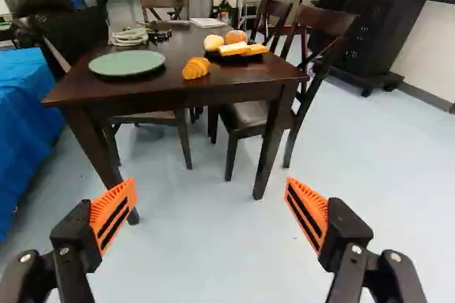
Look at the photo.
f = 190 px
1. is a 0.1 metres opening between the fingers wide enough for the croissant? Yes or no?
yes
2. Getting the black plate near (221, 57) to the empty green plate near (127, 63) means moving it which way on screen, right or left?
left
3. How should the croissant near (195, 68) be displaced, using the camera's left/right, up/down and forward/back directions, so that it sits where the black plate near (221, 57) is? (Unit: metres)
right: 0.091 metres / up: 0.107 metres / forward: 0.162 metres
